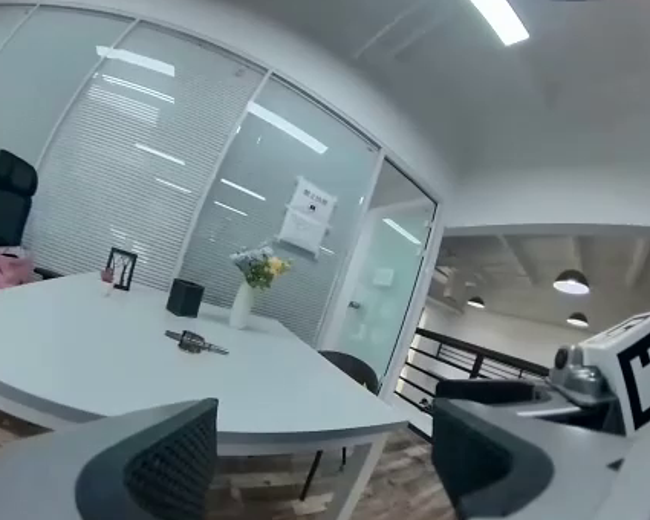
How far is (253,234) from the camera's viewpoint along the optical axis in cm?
145.8

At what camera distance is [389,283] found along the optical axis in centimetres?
215.6

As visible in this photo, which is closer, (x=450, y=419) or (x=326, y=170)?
(x=450, y=419)

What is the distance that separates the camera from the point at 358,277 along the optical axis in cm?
197.1

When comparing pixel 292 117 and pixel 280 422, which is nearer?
pixel 280 422

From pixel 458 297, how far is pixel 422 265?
1.818 meters

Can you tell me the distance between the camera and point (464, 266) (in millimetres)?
3644

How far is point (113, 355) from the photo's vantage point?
12.14 inches

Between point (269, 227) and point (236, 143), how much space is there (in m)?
0.596

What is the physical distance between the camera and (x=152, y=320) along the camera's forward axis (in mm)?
570

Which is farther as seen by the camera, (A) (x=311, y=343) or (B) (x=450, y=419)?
(A) (x=311, y=343)

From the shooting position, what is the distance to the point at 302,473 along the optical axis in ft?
3.072

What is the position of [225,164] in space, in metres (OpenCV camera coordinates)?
(-0.618, -0.614, 1.364)

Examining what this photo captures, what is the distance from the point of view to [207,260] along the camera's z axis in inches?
51.93

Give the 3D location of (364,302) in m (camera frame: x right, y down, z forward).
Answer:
(0.357, 0.373, 2.017)

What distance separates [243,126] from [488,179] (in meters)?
2.504

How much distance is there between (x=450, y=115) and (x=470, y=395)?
331.6cm
